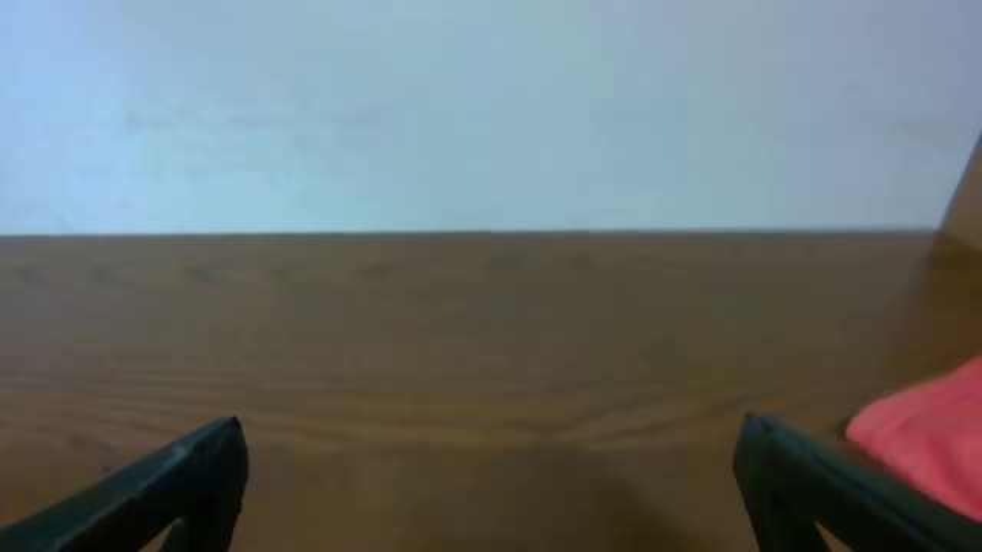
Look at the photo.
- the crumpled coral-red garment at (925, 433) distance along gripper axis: 17.3 centimetres.
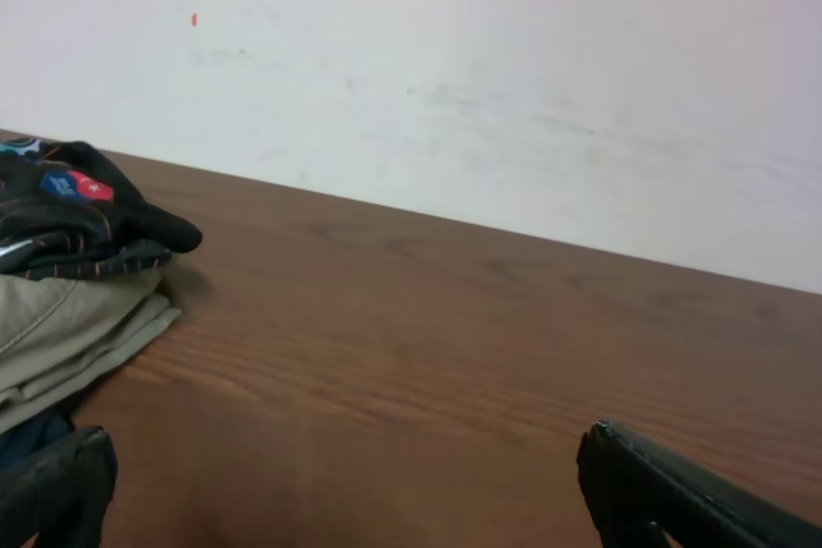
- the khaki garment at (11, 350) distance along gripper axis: 12.1 centimetres.
